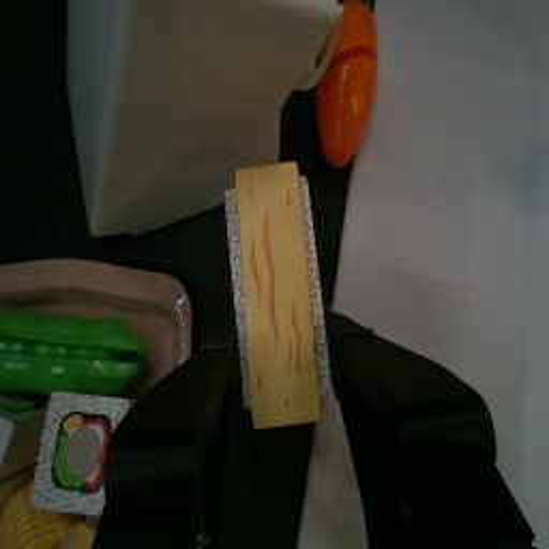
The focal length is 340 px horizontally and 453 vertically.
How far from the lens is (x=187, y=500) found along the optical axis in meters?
0.07

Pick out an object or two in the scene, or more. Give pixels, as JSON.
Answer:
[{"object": "egg sushi", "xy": [275, 290]}]

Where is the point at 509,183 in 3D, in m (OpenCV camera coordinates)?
(0.134, -0.040, 0.191)

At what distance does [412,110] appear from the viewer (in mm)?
196

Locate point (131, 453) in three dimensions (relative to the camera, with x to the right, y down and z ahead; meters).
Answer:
(-0.030, 0.028, 0.071)

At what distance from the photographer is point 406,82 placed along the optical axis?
197 millimetres

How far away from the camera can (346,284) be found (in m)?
0.18

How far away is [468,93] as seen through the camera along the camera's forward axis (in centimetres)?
19.6

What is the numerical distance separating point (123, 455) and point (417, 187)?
17.8 centimetres

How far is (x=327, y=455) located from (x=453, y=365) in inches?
3.07

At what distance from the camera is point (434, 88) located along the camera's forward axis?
19.7 centimetres

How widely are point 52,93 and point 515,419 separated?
294mm

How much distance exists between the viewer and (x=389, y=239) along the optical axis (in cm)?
18.8

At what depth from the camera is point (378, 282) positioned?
0.19 meters

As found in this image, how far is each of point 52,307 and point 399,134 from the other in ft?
0.67
